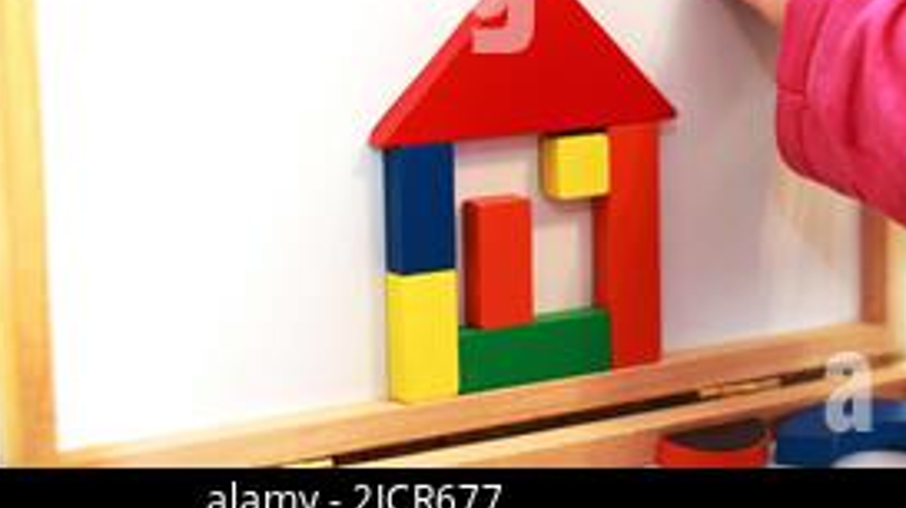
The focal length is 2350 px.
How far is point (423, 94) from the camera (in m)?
0.81
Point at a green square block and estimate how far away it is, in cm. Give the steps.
Location: (535, 350)
Edge pixels: (459, 366), (608, 333)
Apparent span = √((608 − 459)² + (366 − 333)²) = 153 px
Real span ≈ 5.5 cm
Distance = focal length × real span / apparent span = 2350 × 5.5 / 153 = 84.5 cm
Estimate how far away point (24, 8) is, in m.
0.76
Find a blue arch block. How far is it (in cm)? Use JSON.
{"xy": [891, 436], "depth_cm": 85.7}
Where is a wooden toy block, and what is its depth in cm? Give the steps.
Location: (522, 71)
Edge pixels: (383, 117), (625, 54)
Apparent span = √((625 − 383)² + (117 − 54)²) = 250 px
Real span ≈ 8.9 cm
Distance = focal length × real span / apparent span = 2350 × 8.9 / 250 = 83.7 cm
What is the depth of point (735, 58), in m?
0.88
